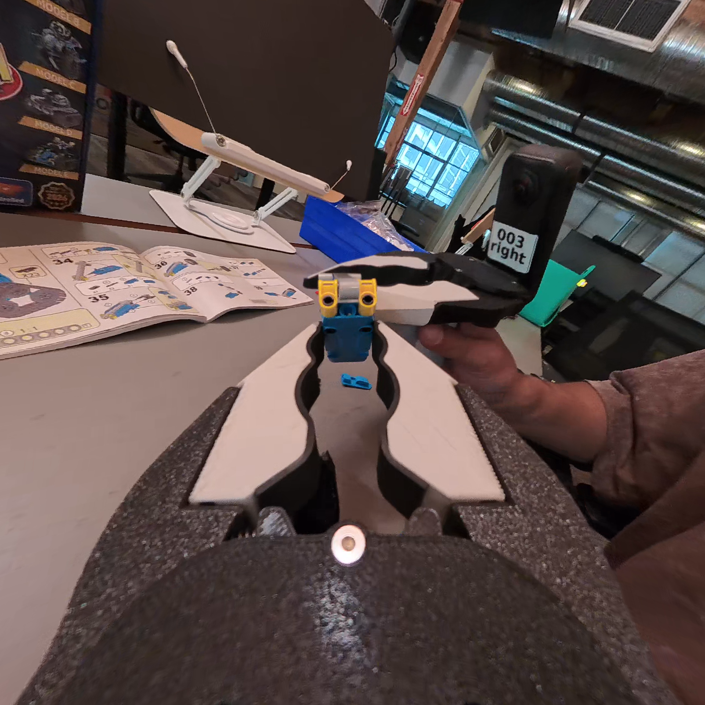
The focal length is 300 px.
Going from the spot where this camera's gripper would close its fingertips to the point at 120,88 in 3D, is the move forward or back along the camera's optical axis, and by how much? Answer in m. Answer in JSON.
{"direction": "forward", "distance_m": 0.156}

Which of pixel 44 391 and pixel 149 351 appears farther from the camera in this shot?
pixel 149 351

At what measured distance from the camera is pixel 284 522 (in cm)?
5.8

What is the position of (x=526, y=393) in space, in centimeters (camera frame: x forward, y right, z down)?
(32.6, 19.1, 4.5)

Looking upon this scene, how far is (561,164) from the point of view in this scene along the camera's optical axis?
0.174 metres

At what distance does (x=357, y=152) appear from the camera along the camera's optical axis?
56.5cm

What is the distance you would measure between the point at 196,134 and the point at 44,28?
14.0 centimetres

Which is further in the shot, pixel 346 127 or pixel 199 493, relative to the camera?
pixel 346 127

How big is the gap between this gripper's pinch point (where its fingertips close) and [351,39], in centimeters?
60.1

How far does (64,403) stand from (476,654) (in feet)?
0.765

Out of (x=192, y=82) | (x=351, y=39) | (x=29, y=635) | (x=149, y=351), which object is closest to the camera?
(x=29, y=635)

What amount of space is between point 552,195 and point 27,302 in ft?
1.201

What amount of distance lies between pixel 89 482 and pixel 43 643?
6.3cm

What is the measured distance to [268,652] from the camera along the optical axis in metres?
0.040

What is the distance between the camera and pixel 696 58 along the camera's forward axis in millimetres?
2221

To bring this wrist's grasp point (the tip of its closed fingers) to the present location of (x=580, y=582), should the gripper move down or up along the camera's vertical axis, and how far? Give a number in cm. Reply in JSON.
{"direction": "down", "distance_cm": 5.4}

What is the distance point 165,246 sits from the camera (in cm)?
34.6

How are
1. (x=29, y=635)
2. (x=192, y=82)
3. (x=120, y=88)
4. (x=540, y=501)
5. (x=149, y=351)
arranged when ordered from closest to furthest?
(x=540, y=501)
(x=29, y=635)
(x=149, y=351)
(x=120, y=88)
(x=192, y=82)

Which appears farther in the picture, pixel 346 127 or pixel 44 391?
pixel 346 127

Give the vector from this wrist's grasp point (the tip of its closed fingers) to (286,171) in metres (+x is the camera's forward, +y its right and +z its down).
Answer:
(0.298, -0.100, -0.261)

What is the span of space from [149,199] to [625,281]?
256.41 inches

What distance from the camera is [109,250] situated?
289 millimetres

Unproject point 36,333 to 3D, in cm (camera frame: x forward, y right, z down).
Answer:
(20.0, -21.3, -1.3)

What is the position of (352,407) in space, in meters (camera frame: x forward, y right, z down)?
(0.295, 0.000, 0.055)

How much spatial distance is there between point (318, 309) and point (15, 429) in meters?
0.326

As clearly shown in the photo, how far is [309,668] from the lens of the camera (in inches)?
1.54

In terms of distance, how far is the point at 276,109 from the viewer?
1.403ft
